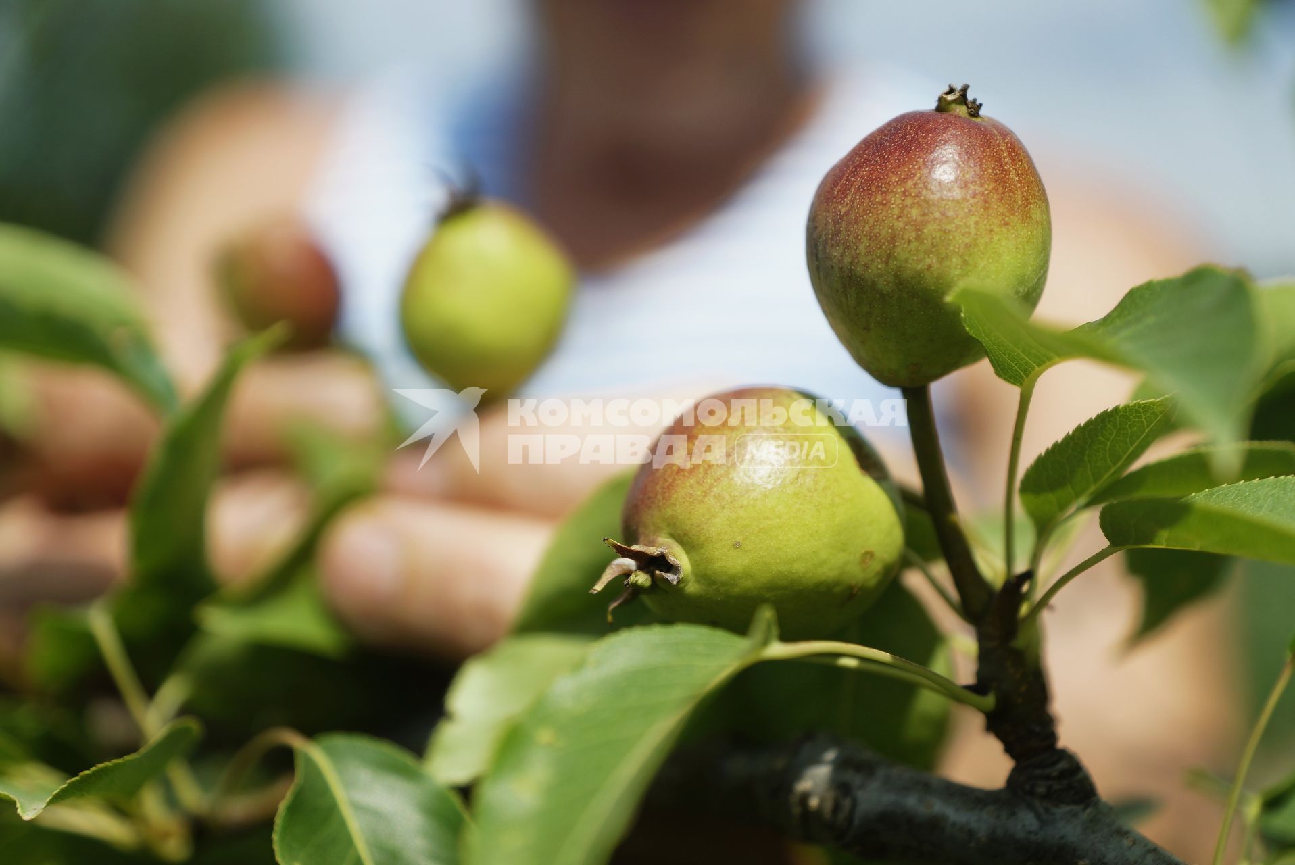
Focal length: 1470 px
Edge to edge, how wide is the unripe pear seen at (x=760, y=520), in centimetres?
roughly 3.6 cm

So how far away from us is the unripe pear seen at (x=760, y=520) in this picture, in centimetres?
I'd say 18.0 cm.

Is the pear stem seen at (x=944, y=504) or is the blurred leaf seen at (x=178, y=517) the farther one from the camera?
The more distant is the blurred leaf.

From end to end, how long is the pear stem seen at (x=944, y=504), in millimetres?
It comes to about 32 mm.

